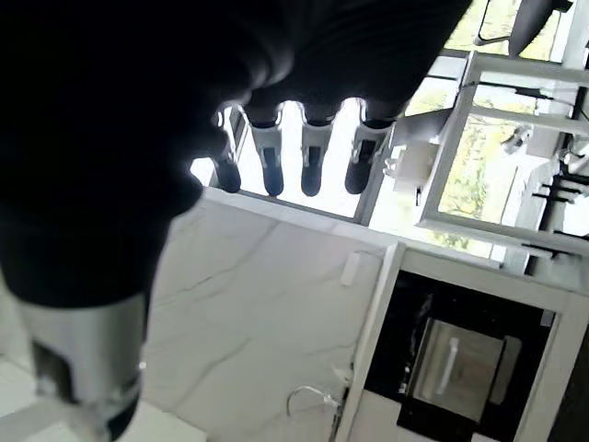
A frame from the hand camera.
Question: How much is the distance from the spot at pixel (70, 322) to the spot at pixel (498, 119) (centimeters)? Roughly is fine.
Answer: ~145cm.

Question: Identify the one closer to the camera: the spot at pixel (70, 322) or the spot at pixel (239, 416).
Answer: The spot at pixel (70, 322).

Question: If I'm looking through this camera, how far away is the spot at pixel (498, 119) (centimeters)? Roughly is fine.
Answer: ~112cm.

